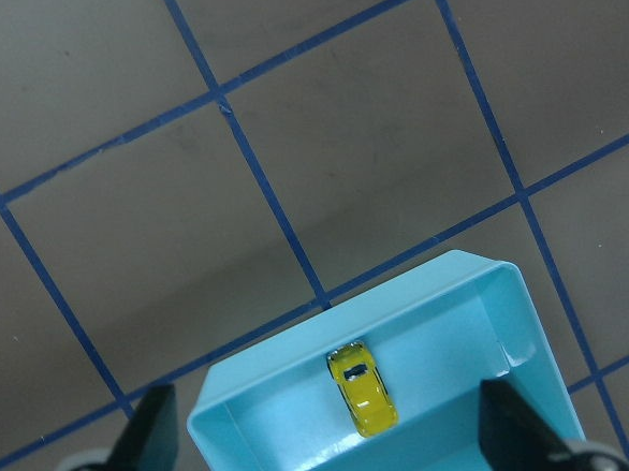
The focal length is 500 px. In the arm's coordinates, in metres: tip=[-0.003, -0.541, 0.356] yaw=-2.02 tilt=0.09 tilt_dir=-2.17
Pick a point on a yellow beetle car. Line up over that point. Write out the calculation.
Yellow beetle car: pixel (353, 369)
Where the gripper would land: (270, 233)
Offset right in the picture ~ 0.081 m
Offset up in the picture ~ -0.138 m
Picture right, in the arm's axes = (cos(yaw), sin(yaw)) = (cos(-2.02), sin(-2.02)) = (-0.434, -0.901)
Picture up, in the arm's axes = (-sin(yaw), cos(yaw)) = (0.901, -0.434)
Move = offset right * picture right + offset up * picture up = 0.081 * (-0.434, -0.901) + (-0.138) * (0.901, -0.434) = (-0.159, -0.013) m
Goal = tip + move = (-0.003, -0.541) + (-0.159, -0.013) = (-0.162, -0.554) m
Length of the move = sqrt((-0.159)**2 + (-0.013)**2) = 0.160 m
Lined up to begin with (within 0.02 m)? 0.160 >= 0.02, so no
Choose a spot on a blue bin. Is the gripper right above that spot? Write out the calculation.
Blue bin: pixel (453, 323)
Where the gripper would land: (270, 233)
Offset right in the picture ~ 0.198 m
Offset up in the picture ~ -0.104 m
Picture right, in the arm's axes = (cos(yaw), sin(yaw)) = (cos(-2.02), sin(-2.02)) = (-0.434, -0.901)
Picture up, in the arm's axes = (-sin(yaw), cos(yaw)) = (0.901, -0.434)
Move = offset right * picture right + offset up * picture up = 0.198 * (-0.434, -0.901) + (-0.104) * (0.901, -0.434) = (-0.180, -0.133) m
Goal = tip + move = (-0.003, -0.541) + (-0.180, -0.133) = (-0.183, -0.674) m
Length of the move = sqrt((-0.180)**2 + (-0.133)**2) = 0.224 m
Lined up (within 0.02 m)? 0.224 >= 0.02, so no
